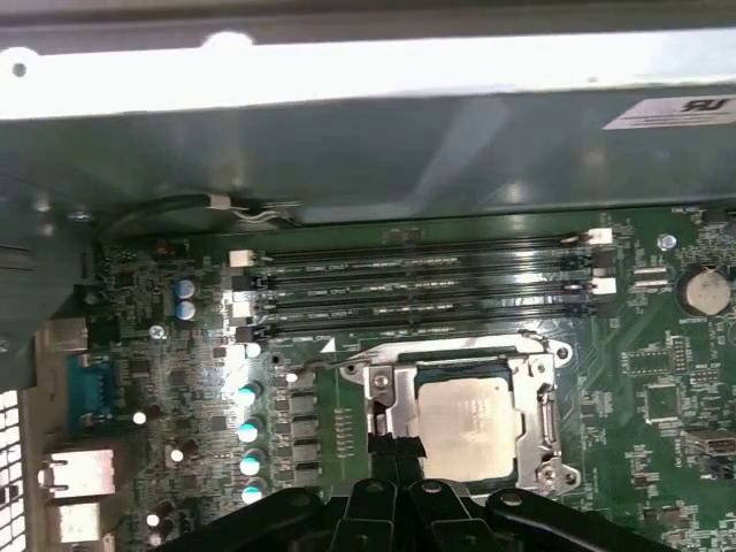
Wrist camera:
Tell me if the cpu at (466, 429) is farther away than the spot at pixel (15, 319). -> yes
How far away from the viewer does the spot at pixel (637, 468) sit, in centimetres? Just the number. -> 20
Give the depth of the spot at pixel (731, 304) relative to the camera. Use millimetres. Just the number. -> 208
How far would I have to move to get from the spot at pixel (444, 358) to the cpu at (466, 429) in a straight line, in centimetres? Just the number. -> 3
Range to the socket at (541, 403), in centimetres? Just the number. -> 20
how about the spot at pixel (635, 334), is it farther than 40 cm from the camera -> no
